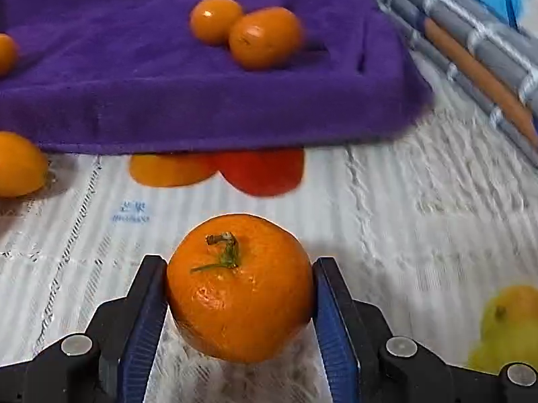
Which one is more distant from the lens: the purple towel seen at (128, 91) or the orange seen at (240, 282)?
the purple towel
